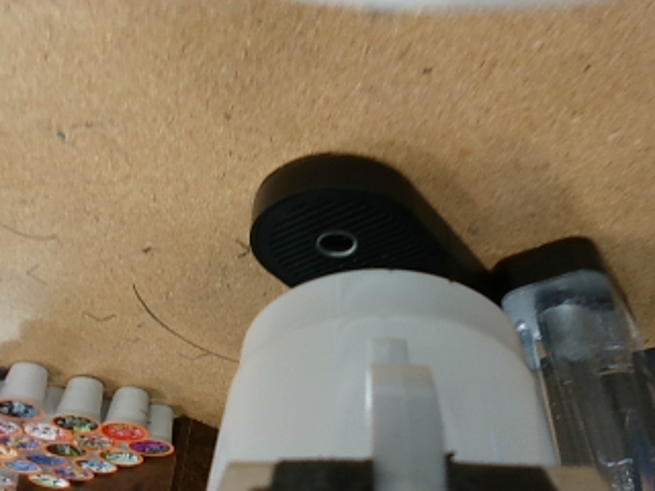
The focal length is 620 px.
Is the point at (484,236) less than 30 centimeters from the camera? no
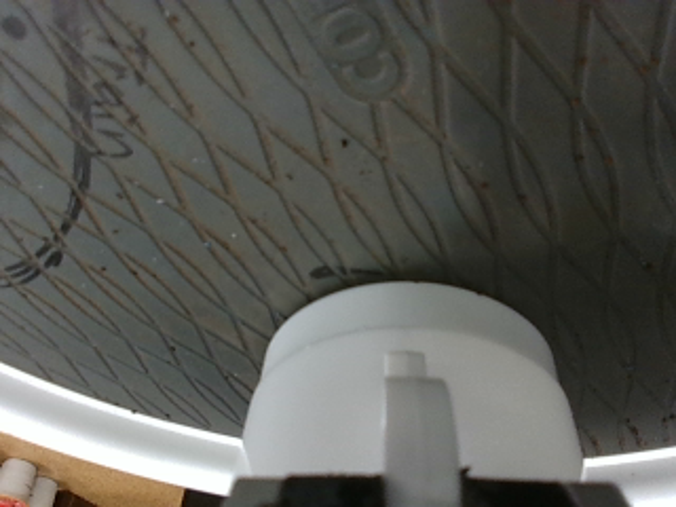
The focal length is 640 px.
Is the point at (26,172) less than 30 centimeters from the camera? yes
